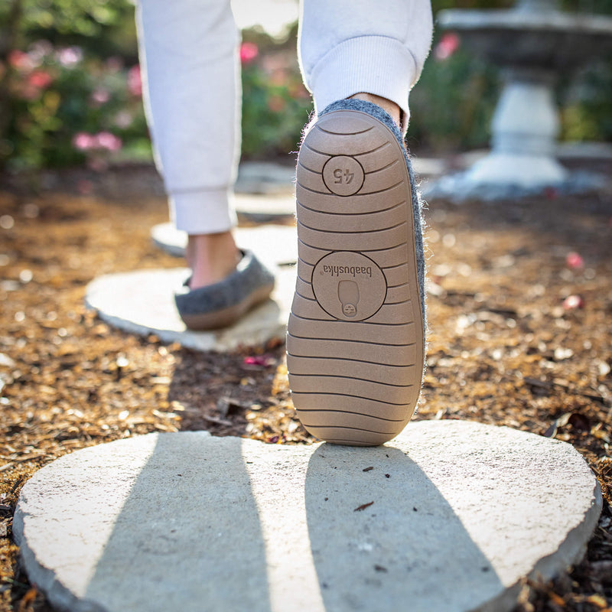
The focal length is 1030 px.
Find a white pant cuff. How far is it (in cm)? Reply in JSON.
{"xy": [366, 73], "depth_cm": 90.0}
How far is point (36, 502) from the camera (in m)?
0.873
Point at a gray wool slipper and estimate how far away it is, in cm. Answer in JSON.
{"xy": [357, 280], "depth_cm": 88.6}
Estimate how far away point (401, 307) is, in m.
0.889
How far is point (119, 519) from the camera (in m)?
0.852
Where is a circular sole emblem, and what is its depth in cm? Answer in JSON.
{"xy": [349, 285], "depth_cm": 89.0}
